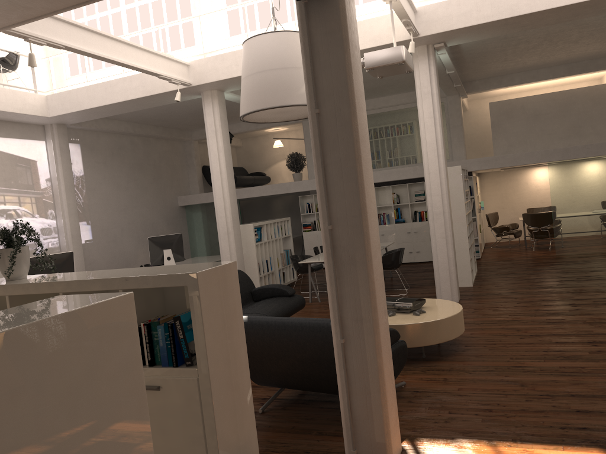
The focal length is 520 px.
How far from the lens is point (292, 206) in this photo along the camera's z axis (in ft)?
73.6

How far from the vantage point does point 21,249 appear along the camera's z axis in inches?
171

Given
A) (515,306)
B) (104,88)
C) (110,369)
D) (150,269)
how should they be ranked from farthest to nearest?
(104,88) > (515,306) > (150,269) > (110,369)

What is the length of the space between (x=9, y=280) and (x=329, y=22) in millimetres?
3362

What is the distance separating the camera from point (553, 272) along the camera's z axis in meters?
12.3

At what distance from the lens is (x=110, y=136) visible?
51.9ft

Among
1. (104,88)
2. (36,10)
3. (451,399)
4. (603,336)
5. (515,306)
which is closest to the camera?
(451,399)

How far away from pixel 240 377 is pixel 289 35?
5.29m

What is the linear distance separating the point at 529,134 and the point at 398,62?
10.4m

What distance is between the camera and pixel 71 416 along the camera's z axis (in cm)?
238

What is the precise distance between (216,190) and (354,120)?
802 centimetres

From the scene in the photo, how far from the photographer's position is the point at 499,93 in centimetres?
1847

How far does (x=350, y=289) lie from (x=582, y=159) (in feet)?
41.6

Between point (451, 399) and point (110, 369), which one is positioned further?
point (451, 399)

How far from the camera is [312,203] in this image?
17760 mm

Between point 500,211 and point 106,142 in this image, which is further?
point 500,211

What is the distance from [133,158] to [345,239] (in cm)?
1391

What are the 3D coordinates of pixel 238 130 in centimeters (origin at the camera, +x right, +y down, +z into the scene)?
(-230, -342, 1866)

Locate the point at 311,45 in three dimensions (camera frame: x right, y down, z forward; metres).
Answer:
(0.07, -1.47, 4.25)

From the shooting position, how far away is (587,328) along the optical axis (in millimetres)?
7620

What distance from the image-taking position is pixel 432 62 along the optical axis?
32.8ft

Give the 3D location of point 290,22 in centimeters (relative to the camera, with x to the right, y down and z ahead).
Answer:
(-28, -445, 1140)

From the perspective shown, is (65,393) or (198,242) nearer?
(65,393)
